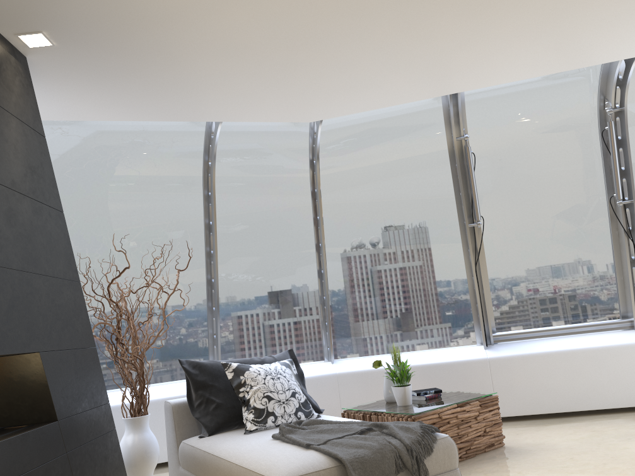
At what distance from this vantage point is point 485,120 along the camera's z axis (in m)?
5.63

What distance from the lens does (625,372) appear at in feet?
17.2

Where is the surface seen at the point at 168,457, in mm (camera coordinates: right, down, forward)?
(-1159, 1709, 4355)

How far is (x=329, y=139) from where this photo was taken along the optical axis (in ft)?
19.4

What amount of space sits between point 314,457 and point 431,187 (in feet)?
11.9

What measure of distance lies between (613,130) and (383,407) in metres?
3.34

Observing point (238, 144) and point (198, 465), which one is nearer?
point (198, 465)

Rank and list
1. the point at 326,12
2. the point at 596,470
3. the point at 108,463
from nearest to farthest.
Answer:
1. the point at 326,12
2. the point at 596,470
3. the point at 108,463

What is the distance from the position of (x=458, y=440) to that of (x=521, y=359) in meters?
1.59

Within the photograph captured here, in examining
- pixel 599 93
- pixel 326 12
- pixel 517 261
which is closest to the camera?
pixel 326 12

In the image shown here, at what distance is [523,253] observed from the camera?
5.84 metres

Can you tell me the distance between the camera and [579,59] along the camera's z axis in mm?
4295

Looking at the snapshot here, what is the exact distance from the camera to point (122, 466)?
409 cm

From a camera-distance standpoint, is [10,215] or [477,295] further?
[477,295]

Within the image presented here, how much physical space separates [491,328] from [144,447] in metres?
3.53

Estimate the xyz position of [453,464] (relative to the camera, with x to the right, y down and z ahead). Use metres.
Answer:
(0.77, 1.29, 3.19)

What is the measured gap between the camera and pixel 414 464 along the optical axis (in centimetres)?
296

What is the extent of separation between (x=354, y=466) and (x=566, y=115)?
4249 mm

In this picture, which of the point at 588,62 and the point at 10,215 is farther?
the point at 588,62

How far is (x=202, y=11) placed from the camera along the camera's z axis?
10.1 feet

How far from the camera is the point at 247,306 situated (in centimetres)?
603

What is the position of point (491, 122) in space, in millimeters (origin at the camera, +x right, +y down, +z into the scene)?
(1755, -1164, 5640)

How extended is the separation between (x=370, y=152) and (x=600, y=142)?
2.27 metres
